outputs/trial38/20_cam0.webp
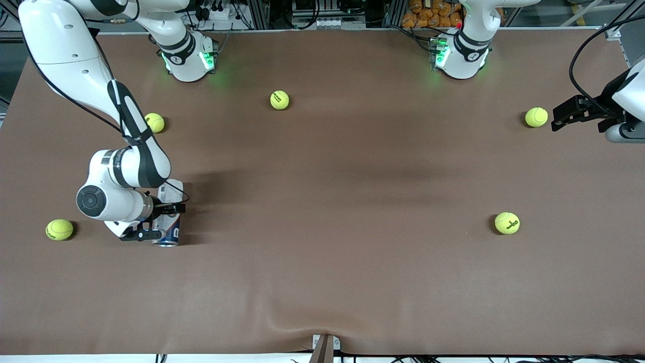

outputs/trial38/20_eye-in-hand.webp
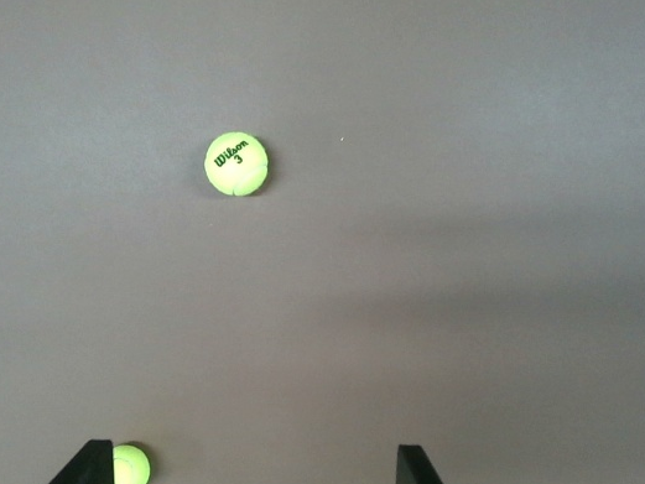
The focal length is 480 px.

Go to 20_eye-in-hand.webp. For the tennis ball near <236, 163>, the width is sixty-seven millimetres.
